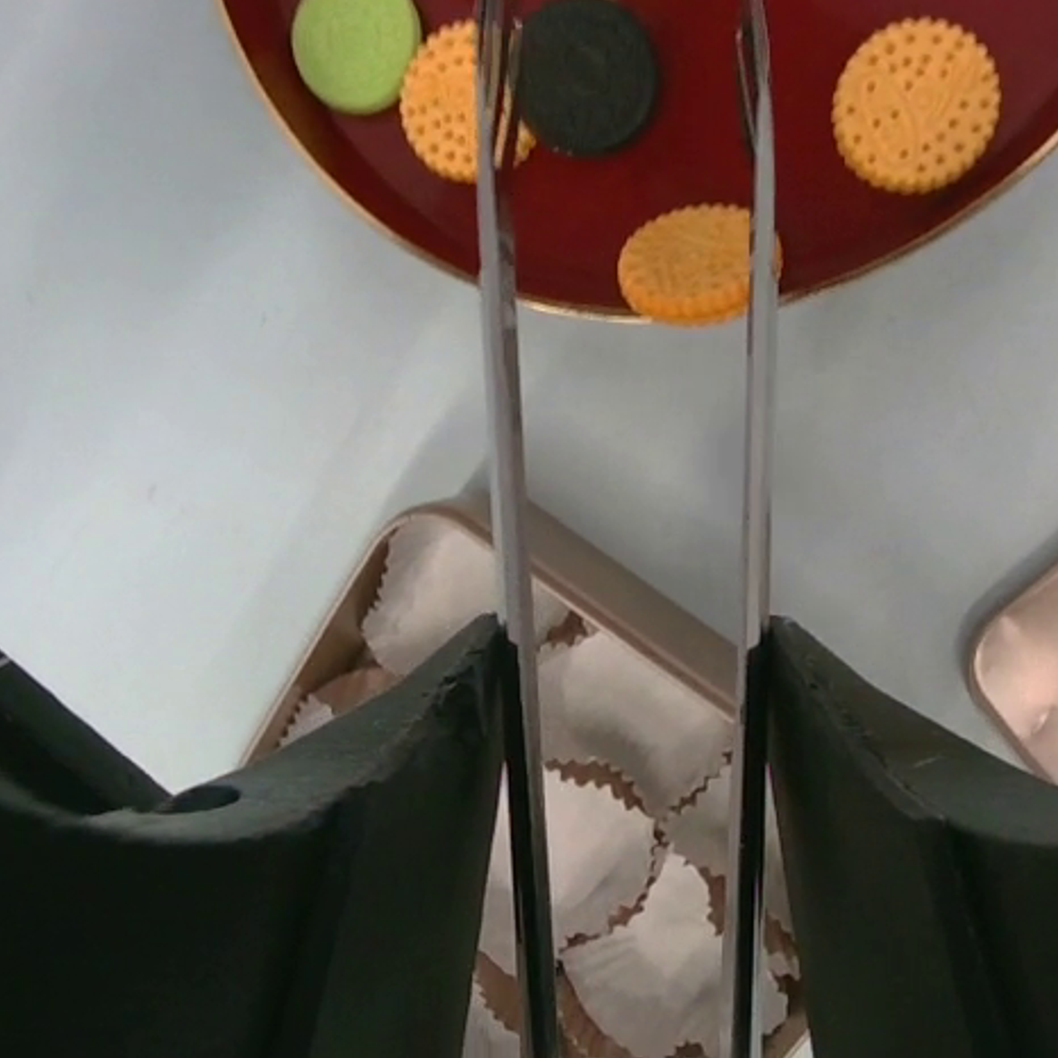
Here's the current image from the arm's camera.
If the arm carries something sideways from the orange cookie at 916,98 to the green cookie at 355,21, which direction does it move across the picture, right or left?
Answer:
left
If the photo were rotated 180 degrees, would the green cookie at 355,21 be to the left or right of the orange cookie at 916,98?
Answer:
right
